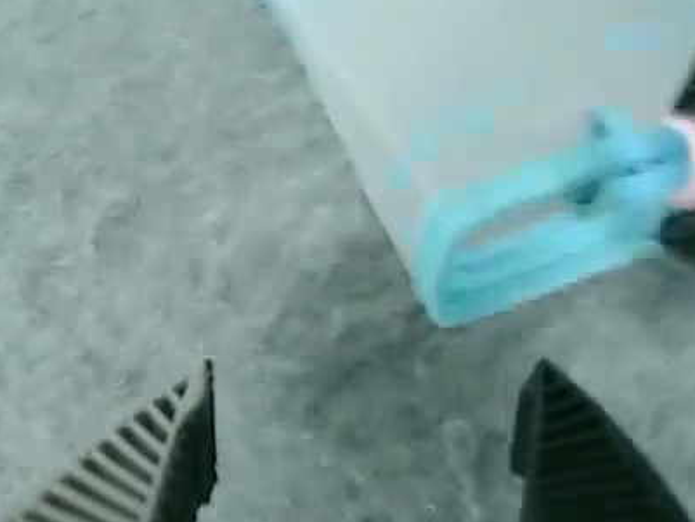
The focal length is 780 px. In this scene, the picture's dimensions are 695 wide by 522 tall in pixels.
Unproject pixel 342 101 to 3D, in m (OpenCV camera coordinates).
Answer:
(-0.002, -0.054, 0.265)

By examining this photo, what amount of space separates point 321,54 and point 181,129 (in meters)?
0.058

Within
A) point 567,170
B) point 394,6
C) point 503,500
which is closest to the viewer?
point 567,170

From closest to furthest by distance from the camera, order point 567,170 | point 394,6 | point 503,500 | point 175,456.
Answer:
point 175,456, point 567,170, point 503,500, point 394,6

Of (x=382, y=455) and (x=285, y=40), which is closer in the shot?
(x=382, y=455)

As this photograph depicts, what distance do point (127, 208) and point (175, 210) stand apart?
1.9cm

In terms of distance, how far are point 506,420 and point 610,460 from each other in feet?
0.404

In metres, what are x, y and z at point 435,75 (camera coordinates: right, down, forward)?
(0.029, -0.061, 0.258)

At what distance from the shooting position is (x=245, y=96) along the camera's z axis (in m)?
0.283

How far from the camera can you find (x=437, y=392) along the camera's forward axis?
0.229 meters

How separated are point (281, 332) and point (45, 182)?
0.116 meters

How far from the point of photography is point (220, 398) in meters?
0.242

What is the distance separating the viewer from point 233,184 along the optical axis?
27.0cm

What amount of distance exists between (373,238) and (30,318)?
125mm

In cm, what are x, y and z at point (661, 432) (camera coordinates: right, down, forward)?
(8.3, 4.5, 21.4)

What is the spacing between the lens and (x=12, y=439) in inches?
10.12

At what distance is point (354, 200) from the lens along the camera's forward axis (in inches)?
10.15

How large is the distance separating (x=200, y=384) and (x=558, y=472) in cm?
5.5

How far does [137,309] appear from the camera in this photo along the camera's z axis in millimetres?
260

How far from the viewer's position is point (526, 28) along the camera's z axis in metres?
0.258

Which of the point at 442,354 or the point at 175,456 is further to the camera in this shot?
the point at 442,354

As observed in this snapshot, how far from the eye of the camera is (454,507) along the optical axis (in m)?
0.217

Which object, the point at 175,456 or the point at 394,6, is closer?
the point at 175,456
